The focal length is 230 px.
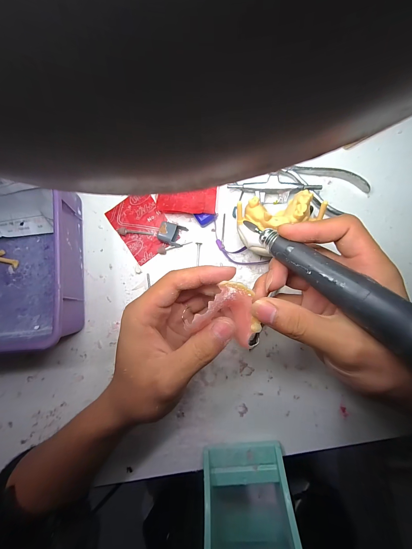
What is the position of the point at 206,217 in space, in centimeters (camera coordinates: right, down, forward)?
(0.0, -6.6, 27.0)

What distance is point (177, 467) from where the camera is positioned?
24.5 cm

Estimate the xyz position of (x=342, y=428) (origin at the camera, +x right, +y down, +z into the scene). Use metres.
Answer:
(0.139, 0.157, 0.239)

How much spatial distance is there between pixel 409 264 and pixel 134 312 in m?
0.293

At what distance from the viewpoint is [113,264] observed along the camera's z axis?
0.285 m

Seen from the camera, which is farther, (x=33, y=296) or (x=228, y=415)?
(x=33, y=296)

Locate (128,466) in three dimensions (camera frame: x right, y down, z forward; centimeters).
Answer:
(-8.2, 20.5, 25.1)

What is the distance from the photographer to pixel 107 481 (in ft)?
0.801

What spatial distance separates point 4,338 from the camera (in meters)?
0.273

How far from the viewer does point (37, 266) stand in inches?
11.33

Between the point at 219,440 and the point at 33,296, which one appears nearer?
the point at 219,440

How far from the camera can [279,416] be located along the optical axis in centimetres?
24.4

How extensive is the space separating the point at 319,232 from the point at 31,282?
0.317 meters

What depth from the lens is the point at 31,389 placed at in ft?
0.886

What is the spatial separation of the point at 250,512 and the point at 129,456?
0.499 ft

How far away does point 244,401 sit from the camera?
249 mm

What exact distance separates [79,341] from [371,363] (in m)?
0.282

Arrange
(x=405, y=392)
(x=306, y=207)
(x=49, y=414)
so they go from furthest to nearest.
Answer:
(x=49, y=414) > (x=306, y=207) > (x=405, y=392)

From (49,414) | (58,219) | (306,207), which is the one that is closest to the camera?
(306,207)

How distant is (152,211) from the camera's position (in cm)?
28.6

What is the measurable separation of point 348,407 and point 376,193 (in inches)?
9.27

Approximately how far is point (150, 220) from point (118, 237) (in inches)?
1.74

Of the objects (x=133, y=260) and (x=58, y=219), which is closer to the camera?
(x=58, y=219)
